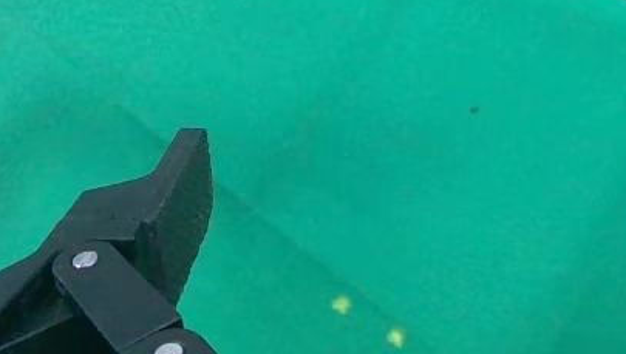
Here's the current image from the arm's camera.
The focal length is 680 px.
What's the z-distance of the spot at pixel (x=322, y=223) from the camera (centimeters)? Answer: ~62.2 centimeters
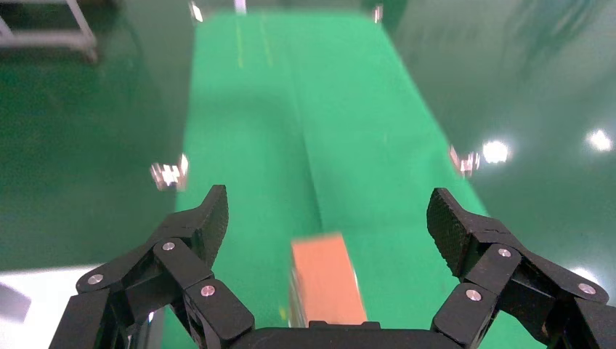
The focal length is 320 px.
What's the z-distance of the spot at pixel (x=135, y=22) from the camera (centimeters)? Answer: ~209.6 centimeters
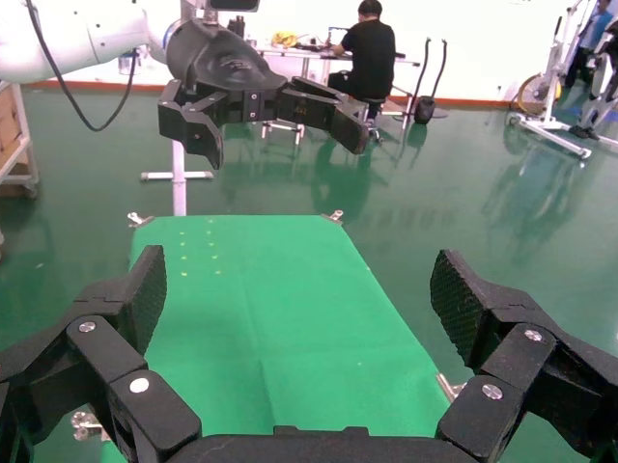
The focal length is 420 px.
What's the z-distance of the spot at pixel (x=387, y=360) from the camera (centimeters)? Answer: ~84.8 centimeters
